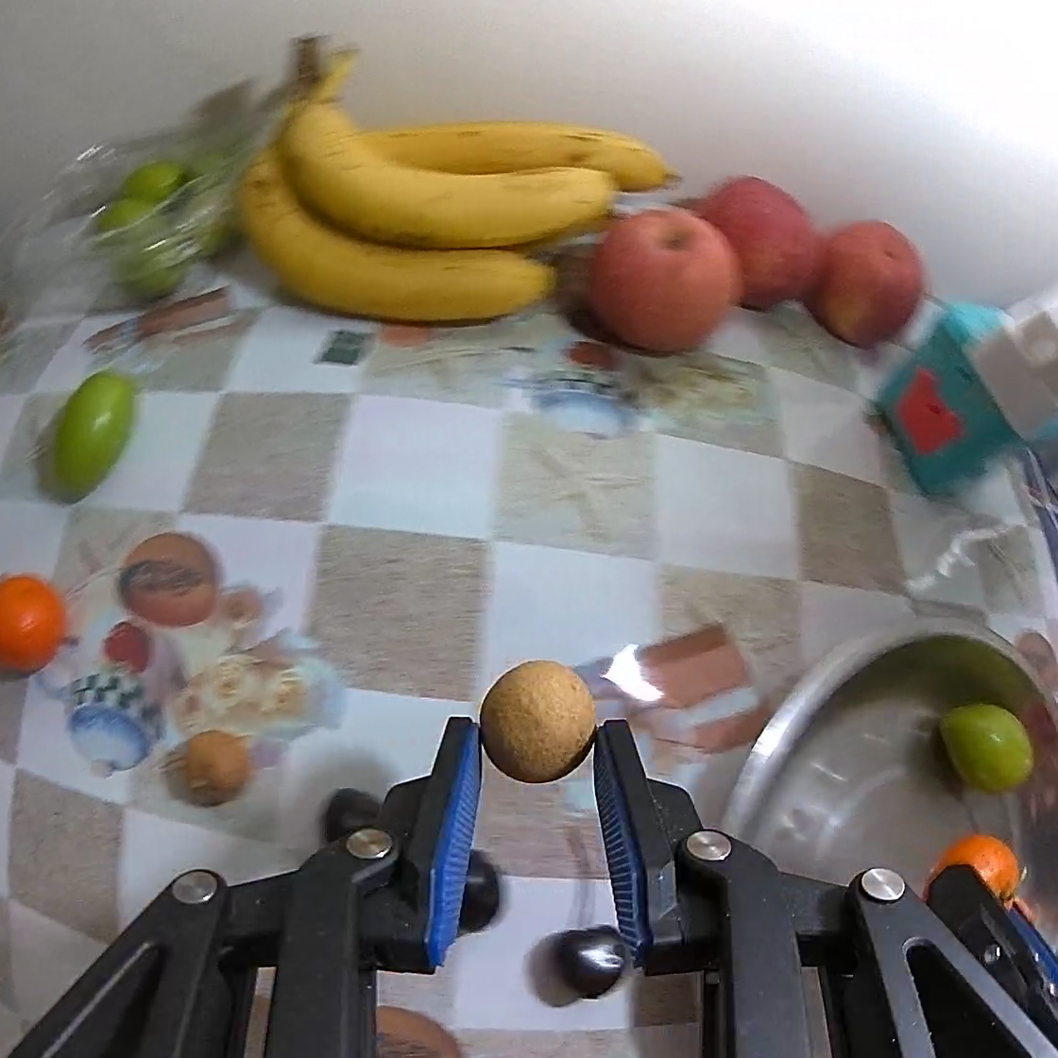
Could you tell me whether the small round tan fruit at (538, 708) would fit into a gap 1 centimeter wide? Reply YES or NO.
NO
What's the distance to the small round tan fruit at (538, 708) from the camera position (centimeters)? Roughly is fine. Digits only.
12
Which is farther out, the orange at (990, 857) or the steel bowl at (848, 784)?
steel bowl
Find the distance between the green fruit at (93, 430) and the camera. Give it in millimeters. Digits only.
190
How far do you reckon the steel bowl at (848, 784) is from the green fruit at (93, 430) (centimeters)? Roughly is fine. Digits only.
35
